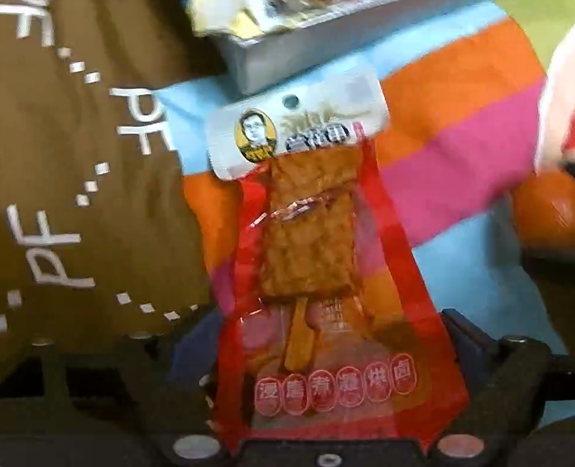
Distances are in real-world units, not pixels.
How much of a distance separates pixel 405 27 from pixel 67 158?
164 mm

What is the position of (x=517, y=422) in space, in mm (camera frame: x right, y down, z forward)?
(38, 33, 64)

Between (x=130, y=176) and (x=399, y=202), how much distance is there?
0.11 meters

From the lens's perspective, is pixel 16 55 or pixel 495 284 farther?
pixel 495 284

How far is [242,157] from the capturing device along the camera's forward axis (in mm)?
188

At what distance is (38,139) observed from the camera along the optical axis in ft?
0.47

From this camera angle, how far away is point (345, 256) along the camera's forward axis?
0.542 ft

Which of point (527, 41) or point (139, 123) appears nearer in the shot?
point (139, 123)

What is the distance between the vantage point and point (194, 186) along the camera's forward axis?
0.600 feet

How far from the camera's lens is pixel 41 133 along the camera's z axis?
144mm

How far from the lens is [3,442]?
0.183 ft

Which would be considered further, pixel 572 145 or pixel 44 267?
pixel 572 145

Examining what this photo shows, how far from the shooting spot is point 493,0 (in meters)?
0.20

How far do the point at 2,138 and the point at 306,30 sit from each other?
12.0 cm

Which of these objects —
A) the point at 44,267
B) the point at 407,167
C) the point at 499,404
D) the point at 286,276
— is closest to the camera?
the point at 499,404

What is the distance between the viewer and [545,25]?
206mm

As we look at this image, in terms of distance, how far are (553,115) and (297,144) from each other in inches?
5.35

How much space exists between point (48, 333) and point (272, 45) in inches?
5.00

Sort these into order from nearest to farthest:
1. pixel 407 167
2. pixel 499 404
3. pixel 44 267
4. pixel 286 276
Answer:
pixel 499 404 < pixel 44 267 < pixel 286 276 < pixel 407 167

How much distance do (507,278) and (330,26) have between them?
0.13 meters

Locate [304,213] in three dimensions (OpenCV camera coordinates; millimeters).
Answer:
(7, -8, 174)

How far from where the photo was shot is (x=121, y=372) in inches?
3.30

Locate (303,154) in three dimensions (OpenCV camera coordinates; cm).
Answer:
(0.6, -3.2, 18.5)
